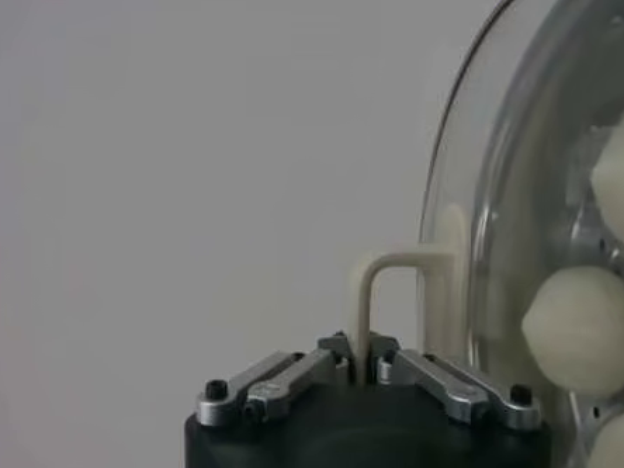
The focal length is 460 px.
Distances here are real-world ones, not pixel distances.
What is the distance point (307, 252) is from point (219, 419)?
369 millimetres

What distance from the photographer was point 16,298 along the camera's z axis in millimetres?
518

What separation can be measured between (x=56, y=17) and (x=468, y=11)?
17.38 inches

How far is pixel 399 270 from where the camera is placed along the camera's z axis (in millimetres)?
511

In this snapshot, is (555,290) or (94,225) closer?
(555,290)

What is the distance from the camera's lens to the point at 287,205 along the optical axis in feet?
1.692

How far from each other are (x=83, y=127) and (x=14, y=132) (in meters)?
0.073

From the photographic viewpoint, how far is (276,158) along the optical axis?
1.665ft

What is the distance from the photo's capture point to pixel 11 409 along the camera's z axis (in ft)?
1.714

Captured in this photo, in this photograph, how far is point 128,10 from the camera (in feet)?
1.632

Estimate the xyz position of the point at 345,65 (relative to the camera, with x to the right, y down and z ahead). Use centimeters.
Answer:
(3.6, -18.2, 49.4)

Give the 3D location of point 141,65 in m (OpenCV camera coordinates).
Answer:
(-0.182, -0.180, 0.501)

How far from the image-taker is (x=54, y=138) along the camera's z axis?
0.508 metres

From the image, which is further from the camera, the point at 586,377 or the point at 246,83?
the point at 246,83

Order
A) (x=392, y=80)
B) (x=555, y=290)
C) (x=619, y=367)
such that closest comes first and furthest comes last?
(x=619, y=367) → (x=555, y=290) → (x=392, y=80)

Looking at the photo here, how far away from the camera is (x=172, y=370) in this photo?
1.715ft

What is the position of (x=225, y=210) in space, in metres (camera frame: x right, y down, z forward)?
(-0.094, -0.026, 0.516)

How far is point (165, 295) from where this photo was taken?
0.519m

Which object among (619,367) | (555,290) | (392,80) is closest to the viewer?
(619,367)

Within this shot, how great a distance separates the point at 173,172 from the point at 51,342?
0.229 m

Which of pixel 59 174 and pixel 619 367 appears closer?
pixel 619 367

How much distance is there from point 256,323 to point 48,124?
0.310m

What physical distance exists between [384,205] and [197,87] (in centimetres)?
23.9
